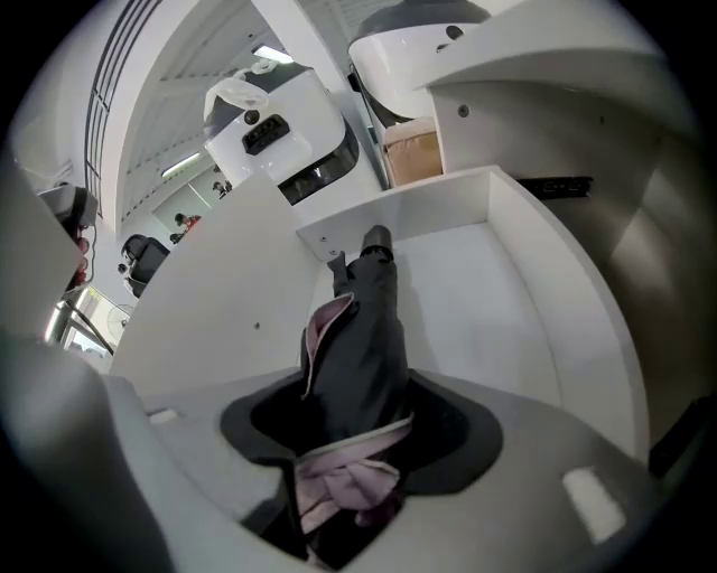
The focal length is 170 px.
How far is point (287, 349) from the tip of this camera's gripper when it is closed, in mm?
132

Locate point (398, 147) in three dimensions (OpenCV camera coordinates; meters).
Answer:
(0.071, -0.256, 0.255)

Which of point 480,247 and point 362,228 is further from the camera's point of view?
point 362,228

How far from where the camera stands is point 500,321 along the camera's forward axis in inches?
5.60

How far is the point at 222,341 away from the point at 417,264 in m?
0.242

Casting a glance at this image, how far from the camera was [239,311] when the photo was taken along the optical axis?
0.152 meters

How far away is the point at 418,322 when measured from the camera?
18.0 cm

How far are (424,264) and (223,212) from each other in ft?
0.825

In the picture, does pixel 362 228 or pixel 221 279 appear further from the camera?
pixel 362 228

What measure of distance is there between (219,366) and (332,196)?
65.4cm

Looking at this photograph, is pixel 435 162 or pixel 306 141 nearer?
pixel 435 162

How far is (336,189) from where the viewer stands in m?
0.602

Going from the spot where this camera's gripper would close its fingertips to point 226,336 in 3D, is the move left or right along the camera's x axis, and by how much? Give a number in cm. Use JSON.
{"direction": "left", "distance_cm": 12.0}

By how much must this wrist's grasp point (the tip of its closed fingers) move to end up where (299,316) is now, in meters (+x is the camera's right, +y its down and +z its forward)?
(-0.080, -0.009, 0.129)

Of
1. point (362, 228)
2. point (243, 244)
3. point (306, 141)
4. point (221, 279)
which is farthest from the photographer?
point (306, 141)

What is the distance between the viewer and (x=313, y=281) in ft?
0.920

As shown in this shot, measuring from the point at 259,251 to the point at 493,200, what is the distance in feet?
1.010

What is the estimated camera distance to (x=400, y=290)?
0.695ft

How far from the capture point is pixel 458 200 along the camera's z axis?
19.6 centimetres

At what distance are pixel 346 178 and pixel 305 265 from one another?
1.640 ft

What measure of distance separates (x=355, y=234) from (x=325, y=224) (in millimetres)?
49

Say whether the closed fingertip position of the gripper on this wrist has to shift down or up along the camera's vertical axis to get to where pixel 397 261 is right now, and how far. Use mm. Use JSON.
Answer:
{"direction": "up", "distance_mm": 89}

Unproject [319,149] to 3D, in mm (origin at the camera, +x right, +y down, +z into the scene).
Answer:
(-140, -480, 489)

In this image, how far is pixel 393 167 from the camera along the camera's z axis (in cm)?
29.2

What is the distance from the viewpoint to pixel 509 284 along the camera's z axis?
15.5 centimetres

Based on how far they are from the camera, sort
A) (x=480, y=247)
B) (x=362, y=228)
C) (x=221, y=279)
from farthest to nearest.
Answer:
(x=362, y=228) > (x=480, y=247) > (x=221, y=279)

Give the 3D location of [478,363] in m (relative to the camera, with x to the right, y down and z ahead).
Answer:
(0.113, 0.073, 0.132)
